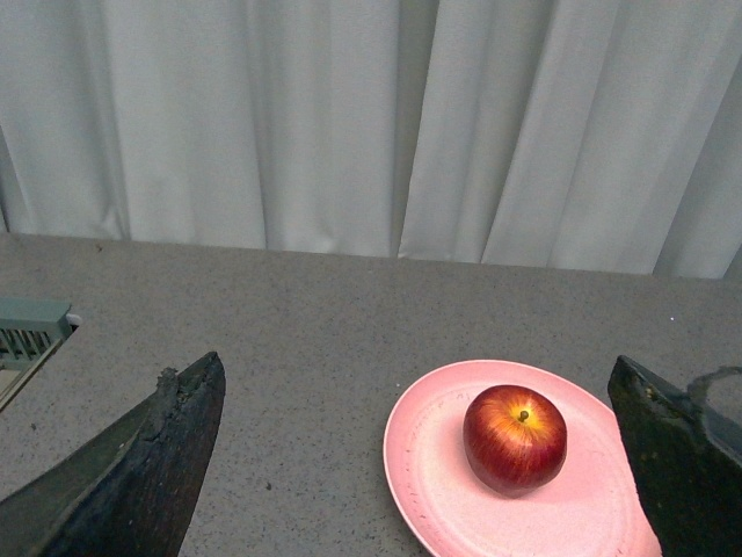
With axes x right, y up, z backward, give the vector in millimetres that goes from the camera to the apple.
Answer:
107, -113, -342
